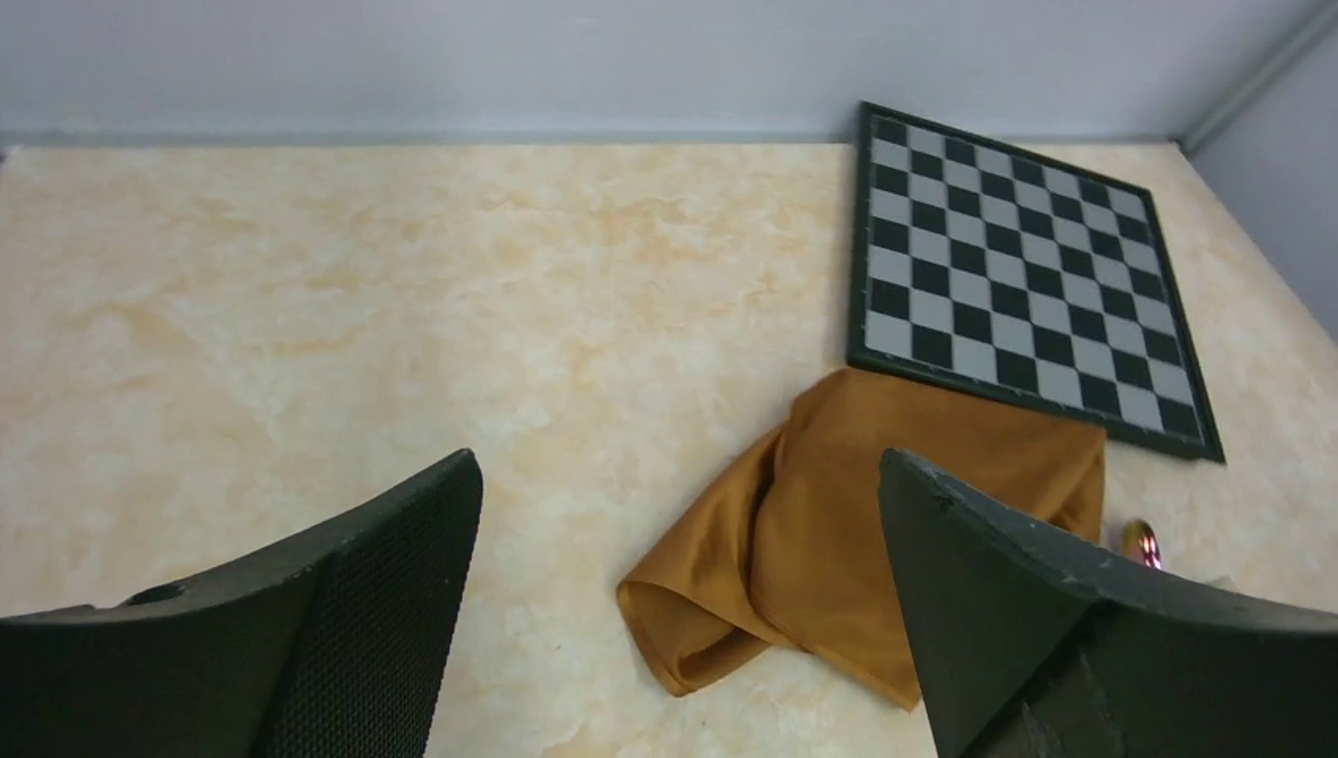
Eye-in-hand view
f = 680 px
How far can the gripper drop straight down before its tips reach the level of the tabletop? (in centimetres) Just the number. 27.8
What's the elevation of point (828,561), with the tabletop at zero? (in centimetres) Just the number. 3.8
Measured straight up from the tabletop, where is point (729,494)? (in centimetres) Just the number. 2.2
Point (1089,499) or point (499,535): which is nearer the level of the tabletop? point (499,535)
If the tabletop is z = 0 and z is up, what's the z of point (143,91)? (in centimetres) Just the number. 2.9
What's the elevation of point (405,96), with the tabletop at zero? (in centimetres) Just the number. 2.5
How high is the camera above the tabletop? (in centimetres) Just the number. 41.3
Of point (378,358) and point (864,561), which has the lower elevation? point (378,358)
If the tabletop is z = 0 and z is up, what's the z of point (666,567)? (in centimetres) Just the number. 2.5
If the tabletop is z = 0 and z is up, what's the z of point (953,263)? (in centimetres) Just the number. 2.2
